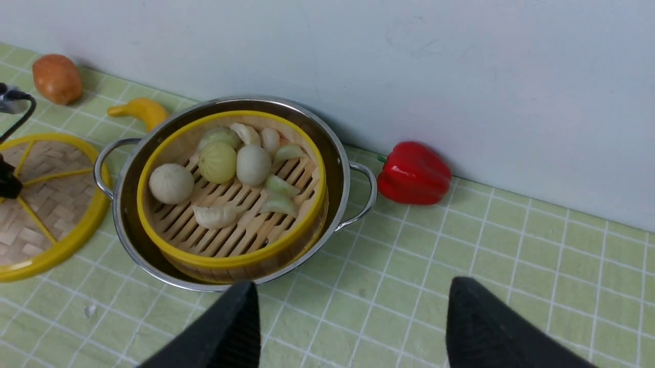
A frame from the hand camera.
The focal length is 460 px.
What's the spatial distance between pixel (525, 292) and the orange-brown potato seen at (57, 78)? Approximately 0.714 meters.
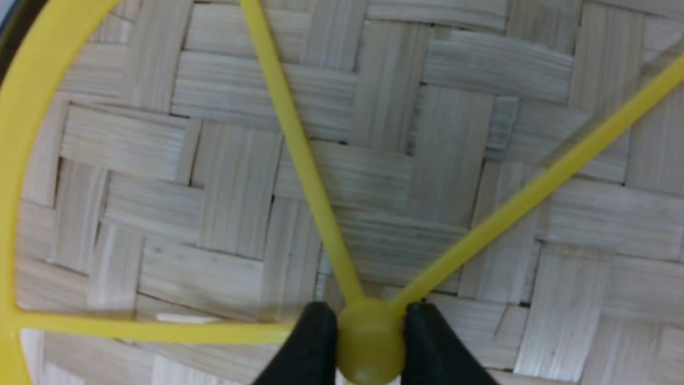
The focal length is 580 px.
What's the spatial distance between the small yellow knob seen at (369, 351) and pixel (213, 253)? Approximately 0.039 meters.
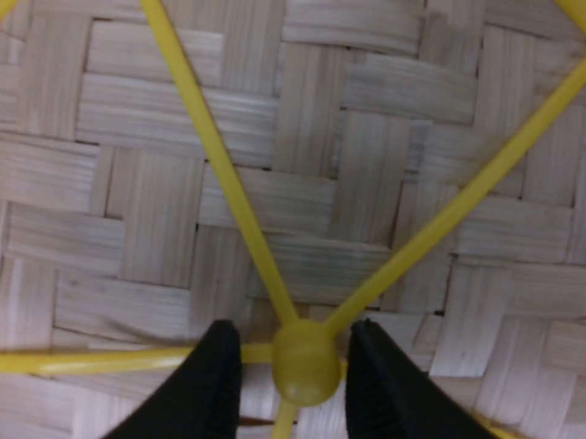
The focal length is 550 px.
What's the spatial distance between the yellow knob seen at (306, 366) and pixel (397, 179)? Approximately 0.044 meters.
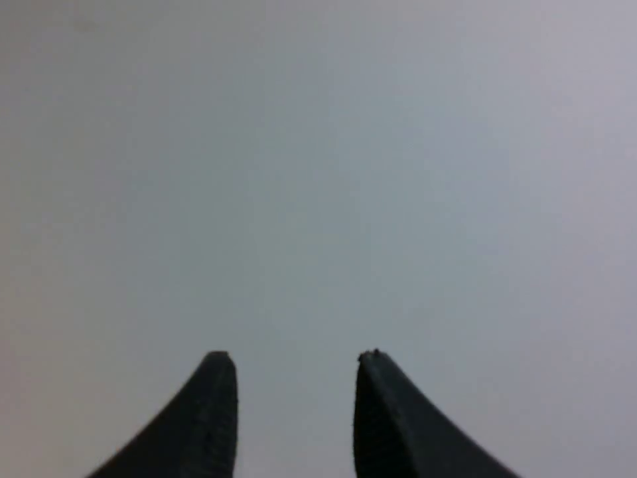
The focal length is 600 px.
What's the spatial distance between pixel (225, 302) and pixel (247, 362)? Approximately 0.047 meters.
